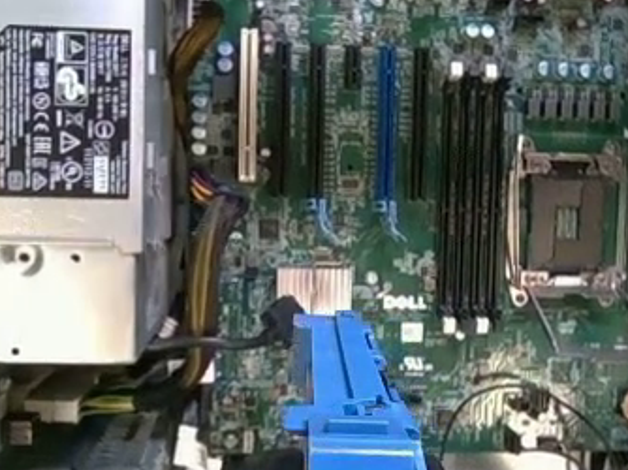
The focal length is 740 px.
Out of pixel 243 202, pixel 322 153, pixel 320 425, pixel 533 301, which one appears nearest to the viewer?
pixel 320 425

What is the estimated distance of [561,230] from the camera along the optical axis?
0.462 metres

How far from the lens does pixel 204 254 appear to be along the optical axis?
0.354 metres

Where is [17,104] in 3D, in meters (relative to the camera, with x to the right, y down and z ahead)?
(-0.112, -0.049, 0.279)

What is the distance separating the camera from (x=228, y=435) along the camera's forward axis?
0.440 meters

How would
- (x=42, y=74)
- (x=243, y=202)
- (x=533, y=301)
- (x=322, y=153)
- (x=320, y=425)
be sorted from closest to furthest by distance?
(x=320, y=425), (x=42, y=74), (x=243, y=202), (x=322, y=153), (x=533, y=301)

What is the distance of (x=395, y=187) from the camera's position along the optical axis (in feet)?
1.474

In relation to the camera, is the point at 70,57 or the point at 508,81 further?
the point at 508,81

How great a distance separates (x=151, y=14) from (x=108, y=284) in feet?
0.372

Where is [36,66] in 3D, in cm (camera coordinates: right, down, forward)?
(-10.5, -6.3, 28.0)

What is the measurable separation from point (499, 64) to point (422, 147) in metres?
0.071

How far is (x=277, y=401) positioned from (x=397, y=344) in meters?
0.081

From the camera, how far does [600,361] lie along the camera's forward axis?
468 mm

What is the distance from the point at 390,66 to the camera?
43.7 cm

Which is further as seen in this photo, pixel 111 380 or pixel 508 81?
pixel 508 81

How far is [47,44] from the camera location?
0.920ft

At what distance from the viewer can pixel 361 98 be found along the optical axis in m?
0.446

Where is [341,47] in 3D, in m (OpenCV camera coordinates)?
(0.016, -0.110, 0.443)

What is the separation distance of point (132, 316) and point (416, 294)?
0.214 meters

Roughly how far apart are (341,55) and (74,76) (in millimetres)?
199

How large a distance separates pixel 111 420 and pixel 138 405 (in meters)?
0.018

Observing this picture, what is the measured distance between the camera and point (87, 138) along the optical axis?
0.283 metres

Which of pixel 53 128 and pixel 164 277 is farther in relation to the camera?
pixel 164 277
